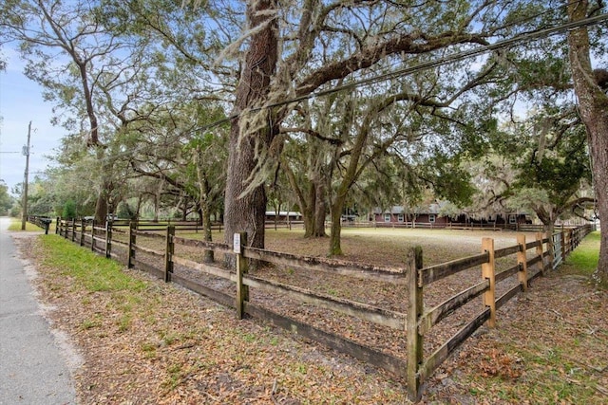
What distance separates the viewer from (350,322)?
3961 mm

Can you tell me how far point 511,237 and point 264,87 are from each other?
77.5ft

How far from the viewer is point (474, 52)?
10.9 ft

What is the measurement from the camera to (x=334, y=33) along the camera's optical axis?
777 centimetres

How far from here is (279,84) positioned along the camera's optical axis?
586 cm

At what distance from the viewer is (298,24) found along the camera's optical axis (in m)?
6.04

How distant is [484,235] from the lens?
990 inches

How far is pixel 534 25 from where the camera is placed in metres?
6.61

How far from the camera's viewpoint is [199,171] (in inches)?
338

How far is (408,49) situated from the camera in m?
6.36

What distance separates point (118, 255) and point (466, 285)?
8.13 metres

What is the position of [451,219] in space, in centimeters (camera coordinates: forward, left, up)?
(3894, -1847, -214)

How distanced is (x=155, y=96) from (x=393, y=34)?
10.2 meters

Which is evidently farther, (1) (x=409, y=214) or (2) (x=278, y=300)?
(1) (x=409, y=214)

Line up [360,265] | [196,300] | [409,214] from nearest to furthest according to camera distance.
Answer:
[360,265] → [196,300] → [409,214]

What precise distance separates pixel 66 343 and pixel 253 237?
134 inches

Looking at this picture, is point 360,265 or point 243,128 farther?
point 243,128

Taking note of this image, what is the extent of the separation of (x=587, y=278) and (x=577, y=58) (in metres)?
4.16

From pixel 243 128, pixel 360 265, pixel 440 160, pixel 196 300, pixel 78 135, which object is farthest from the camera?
pixel 78 135

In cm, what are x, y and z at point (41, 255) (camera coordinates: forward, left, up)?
(930, 784, -159)

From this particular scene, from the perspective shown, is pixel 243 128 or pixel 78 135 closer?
pixel 243 128

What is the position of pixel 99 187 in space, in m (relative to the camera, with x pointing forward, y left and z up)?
(14.25, 9.37, 0.70)

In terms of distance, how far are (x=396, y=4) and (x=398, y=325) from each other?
6.74 m
